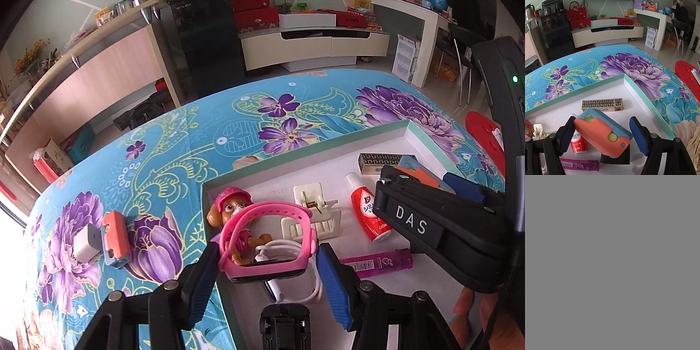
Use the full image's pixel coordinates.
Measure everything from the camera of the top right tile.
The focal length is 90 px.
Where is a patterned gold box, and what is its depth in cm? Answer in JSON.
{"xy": [602, 104], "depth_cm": 17.3}
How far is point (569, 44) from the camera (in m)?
1.00
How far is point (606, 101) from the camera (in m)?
0.18
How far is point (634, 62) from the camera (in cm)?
27.5
